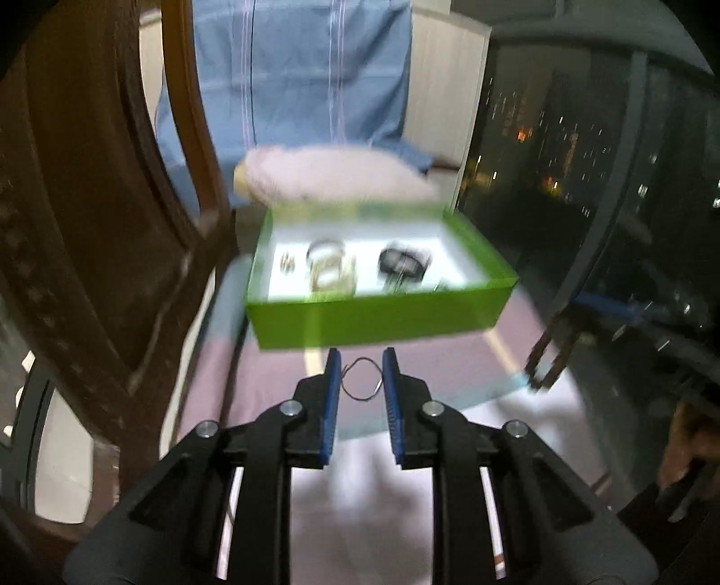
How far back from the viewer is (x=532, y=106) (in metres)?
0.73

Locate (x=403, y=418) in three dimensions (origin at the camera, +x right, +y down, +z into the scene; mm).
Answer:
(14, 41, 78)

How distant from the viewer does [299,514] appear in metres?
0.15

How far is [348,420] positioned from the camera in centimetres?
22.1

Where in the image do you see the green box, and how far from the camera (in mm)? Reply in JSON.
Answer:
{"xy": [383, 319], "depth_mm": 267}

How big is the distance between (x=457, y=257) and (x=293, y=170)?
335 mm

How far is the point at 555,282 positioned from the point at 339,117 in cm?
96.7

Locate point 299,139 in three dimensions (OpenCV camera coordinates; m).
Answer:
(-0.219, -0.530, 0.883)

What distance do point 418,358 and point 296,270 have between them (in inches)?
8.06

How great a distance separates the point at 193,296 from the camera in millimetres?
219

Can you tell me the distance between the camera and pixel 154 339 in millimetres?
153

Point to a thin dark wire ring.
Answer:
(360,380)

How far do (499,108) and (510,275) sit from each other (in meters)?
1.07

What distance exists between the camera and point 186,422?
16.2 centimetres

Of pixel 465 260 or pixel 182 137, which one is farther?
pixel 465 260

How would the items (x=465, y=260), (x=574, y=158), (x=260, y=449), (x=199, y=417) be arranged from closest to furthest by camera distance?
1. (x=260, y=449)
2. (x=199, y=417)
3. (x=465, y=260)
4. (x=574, y=158)

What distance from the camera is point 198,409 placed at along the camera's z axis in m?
0.17

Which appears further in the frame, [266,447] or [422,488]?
[422,488]

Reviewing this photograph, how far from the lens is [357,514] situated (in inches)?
6.11
